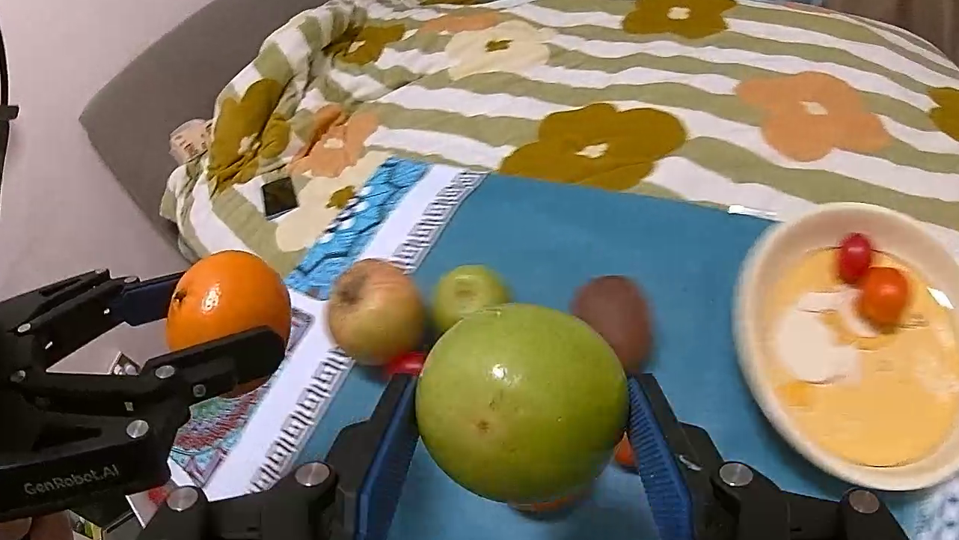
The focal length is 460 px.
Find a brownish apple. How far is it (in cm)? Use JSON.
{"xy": [372, 311], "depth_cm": 27.6}
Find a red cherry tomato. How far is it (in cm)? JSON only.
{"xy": [855, 254], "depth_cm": 24.6}
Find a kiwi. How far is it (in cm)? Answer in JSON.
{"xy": [613, 317], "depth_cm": 26.1}
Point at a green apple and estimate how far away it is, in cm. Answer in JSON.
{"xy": [519, 401], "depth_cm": 8.9}
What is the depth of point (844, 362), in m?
0.228
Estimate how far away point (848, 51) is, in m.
0.716
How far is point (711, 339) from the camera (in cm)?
27.1
